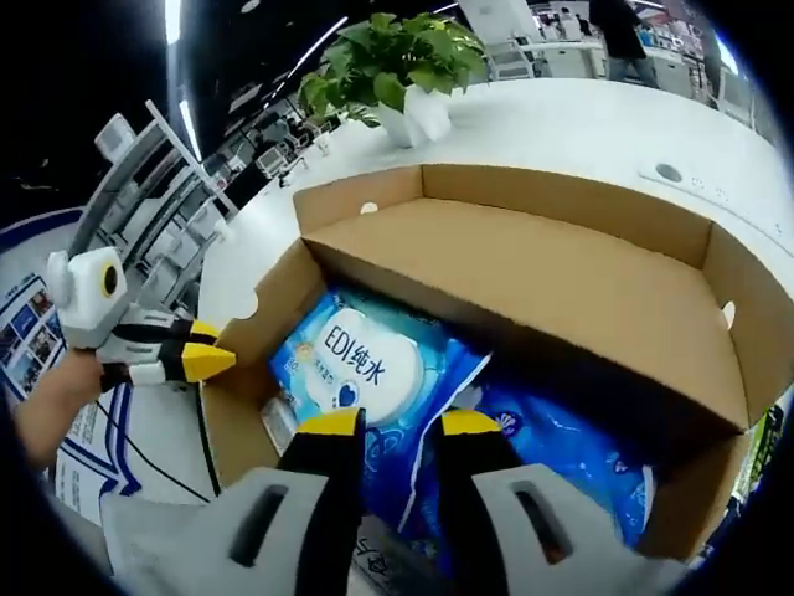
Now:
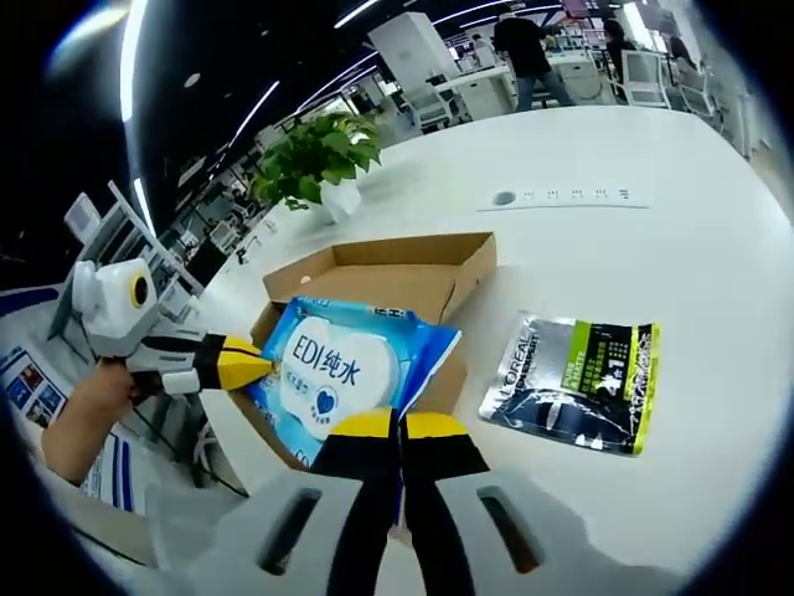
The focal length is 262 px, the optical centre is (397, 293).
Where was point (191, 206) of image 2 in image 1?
[242, 133]
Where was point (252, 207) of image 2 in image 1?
[305, 138]
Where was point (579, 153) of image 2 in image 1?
out of view
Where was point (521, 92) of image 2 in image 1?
[613, 73]
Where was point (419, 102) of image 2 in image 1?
[500, 57]
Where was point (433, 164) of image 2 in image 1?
[549, 105]
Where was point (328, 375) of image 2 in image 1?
moved
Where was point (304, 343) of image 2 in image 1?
moved
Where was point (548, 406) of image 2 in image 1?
out of view
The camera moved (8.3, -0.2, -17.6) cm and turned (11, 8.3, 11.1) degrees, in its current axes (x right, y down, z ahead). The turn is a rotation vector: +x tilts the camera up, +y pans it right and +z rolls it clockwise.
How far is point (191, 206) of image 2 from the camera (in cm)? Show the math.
Match in image 1: (242, 133)
Lens distortion: too large to triangulate
Estimated depth ≈ 465.9 cm
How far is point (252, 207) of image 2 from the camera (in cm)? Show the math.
Match in image 1: (305, 138)
Lens distortion: too large to triangulate
Estimated depth ≈ 546.5 cm
